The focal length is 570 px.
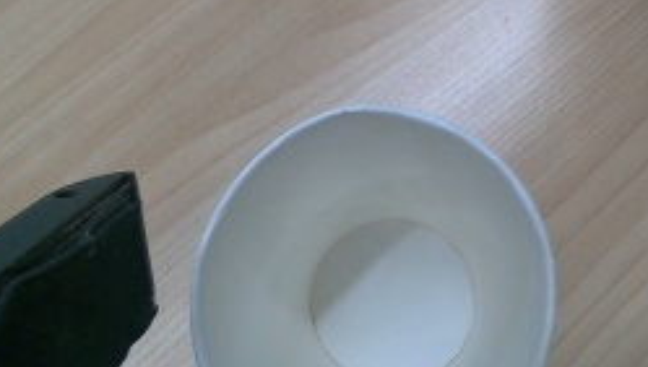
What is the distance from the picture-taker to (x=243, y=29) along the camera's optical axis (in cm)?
21.9

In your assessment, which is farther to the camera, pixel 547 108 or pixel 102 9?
pixel 102 9

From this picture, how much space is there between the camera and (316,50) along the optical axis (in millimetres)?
211

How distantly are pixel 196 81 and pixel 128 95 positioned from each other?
26mm

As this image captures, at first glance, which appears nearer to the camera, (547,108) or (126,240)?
(126,240)

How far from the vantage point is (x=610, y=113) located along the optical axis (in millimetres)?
185

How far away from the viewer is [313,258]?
0.186 metres

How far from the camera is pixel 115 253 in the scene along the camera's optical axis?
85 mm

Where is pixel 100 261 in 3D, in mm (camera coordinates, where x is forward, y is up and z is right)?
(82, -11, -31)

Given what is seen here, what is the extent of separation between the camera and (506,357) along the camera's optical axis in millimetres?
122

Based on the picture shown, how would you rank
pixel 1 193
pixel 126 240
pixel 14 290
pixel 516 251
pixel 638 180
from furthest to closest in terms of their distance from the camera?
pixel 1 193 > pixel 638 180 > pixel 516 251 > pixel 126 240 > pixel 14 290

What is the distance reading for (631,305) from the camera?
169 mm

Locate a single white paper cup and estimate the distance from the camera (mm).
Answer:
(378,318), 184 mm

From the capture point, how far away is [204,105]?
214 millimetres

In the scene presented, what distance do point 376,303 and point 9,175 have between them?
14.4 cm

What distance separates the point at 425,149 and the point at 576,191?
3.11 inches

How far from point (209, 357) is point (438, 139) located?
6.5 cm

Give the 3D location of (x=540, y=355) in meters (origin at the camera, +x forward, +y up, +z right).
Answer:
(0.098, -0.031, 0.040)
